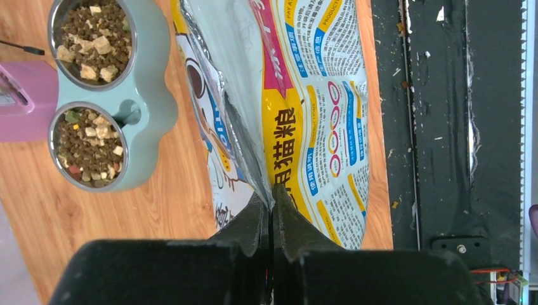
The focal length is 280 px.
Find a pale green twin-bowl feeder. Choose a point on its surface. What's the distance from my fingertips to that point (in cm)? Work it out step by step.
Where the fingertips would meet: pixel (271, 187), depth ~ 14.9 cm
Pale green twin-bowl feeder: pixel (133, 101), depth ~ 36.9 cm
Forward = object depth - fingertip depth = 36.9 - 14.9 = 22.0 cm
Right of the fingertips ~ -18.9 cm
Down from the fingertips ~ -9.0 cm
Distance = sqrt(forward**2 + right**2 + down**2) = sqrt(22.0**2 + (-18.9)**2 + (-9.0)**2) = 30.4 cm
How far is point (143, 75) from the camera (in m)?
0.37
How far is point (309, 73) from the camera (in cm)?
18.0
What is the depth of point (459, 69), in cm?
32.6
